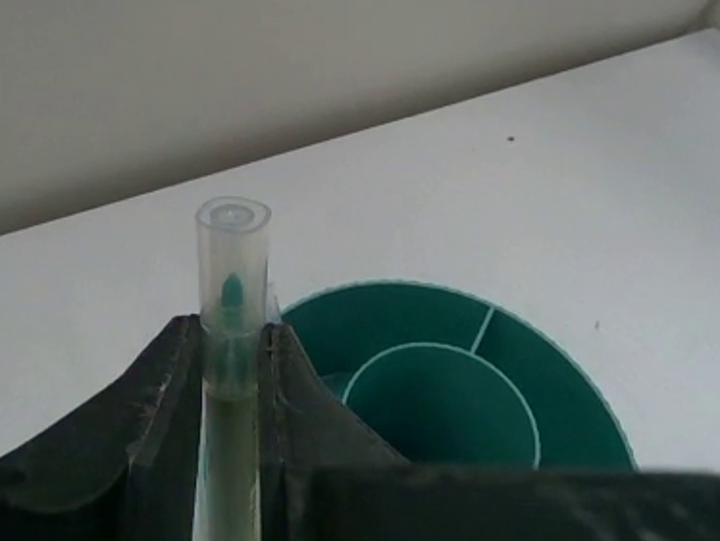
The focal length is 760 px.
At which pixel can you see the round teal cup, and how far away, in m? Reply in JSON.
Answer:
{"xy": [553, 393], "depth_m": 0.295}

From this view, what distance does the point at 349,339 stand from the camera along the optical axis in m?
0.33

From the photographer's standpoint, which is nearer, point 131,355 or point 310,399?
point 310,399

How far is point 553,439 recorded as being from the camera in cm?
30.1

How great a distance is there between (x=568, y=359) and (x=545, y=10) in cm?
31.7

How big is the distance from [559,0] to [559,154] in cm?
10.7

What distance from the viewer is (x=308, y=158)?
468 millimetres

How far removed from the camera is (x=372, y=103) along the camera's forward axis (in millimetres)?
504

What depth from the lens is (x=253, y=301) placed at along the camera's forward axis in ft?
0.47

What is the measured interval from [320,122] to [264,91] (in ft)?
0.19

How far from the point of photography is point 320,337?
313 millimetres

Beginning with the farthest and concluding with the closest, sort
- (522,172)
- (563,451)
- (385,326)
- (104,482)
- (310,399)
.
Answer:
1. (522,172)
2. (385,326)
3. (563,451)
4. (310,399)
5. (104,482)

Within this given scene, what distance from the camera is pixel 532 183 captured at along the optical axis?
48.5 centimetres

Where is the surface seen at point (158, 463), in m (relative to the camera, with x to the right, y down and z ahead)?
(-0.023, 0.022, 0.084)

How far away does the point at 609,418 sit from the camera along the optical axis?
0.28 m

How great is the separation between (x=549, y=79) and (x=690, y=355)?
0.742 feet

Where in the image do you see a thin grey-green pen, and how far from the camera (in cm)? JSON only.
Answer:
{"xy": [233, 241], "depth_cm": 13.6}

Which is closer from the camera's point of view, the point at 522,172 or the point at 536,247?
the point at 536,247

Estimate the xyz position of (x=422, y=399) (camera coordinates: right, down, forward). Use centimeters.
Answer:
(2.1, 4.6, 27.4)
